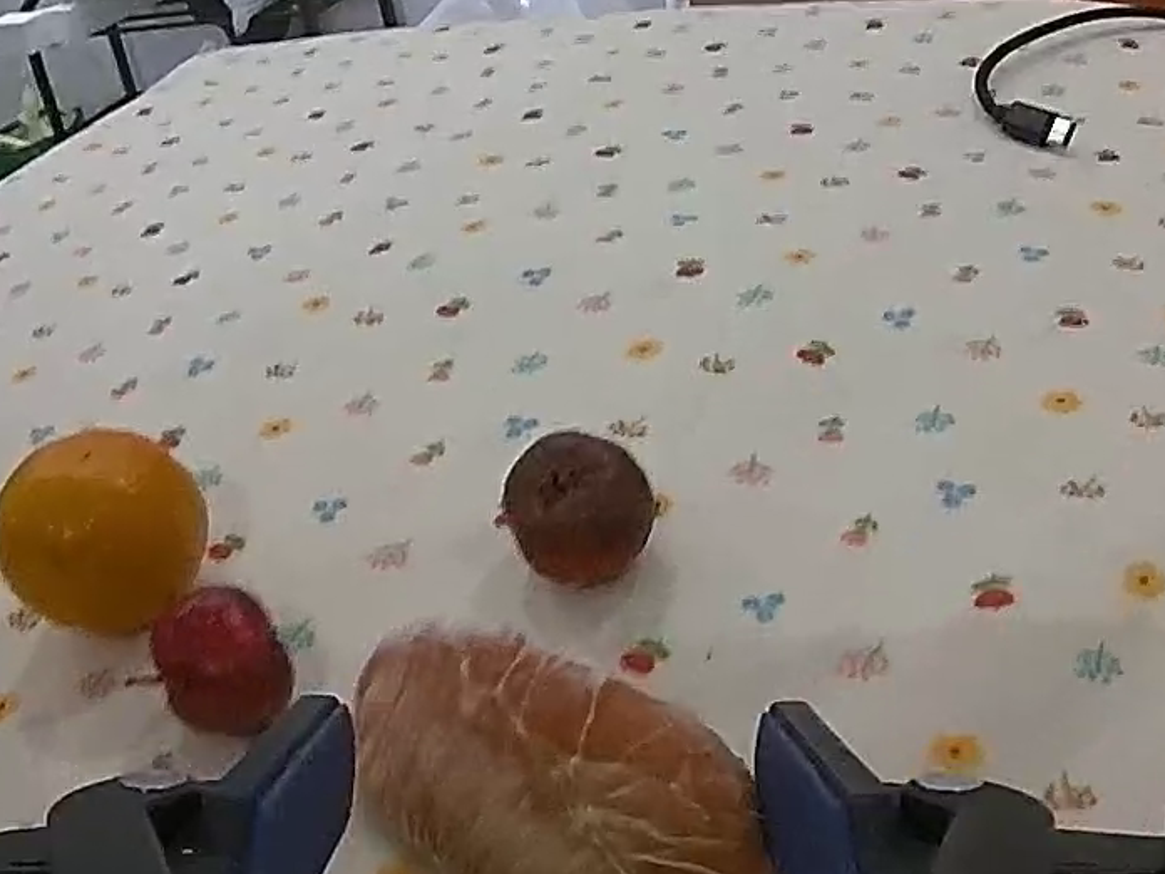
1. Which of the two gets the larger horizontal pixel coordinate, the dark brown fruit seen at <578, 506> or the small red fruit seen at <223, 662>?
The dark brown fruit
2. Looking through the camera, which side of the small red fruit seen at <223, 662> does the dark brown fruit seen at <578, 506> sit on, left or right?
Right
